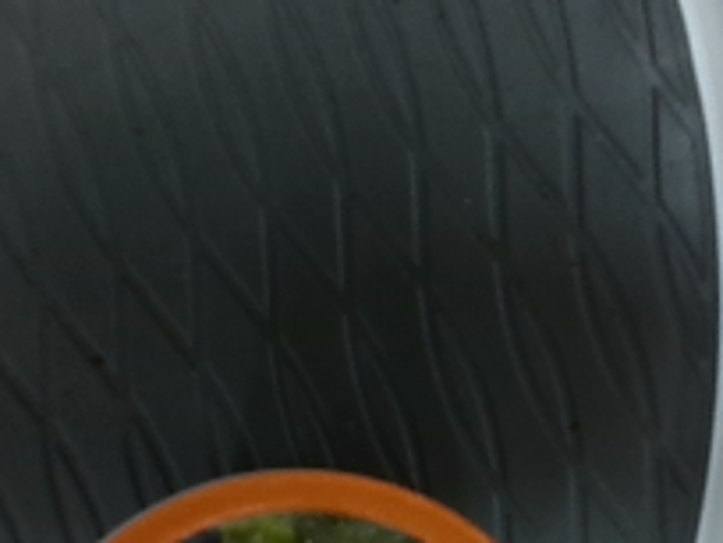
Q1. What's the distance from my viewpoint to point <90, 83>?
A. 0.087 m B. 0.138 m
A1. B. 0.138 m

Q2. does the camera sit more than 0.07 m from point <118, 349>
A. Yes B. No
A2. A. Yes

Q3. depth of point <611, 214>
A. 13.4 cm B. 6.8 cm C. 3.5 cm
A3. A. 13.4 cm

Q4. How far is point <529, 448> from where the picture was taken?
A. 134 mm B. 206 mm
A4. A. 134 mm

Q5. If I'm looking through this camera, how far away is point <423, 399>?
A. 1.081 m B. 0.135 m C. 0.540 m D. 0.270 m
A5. B. 0.135 m

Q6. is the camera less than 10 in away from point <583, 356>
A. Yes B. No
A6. A. Yes

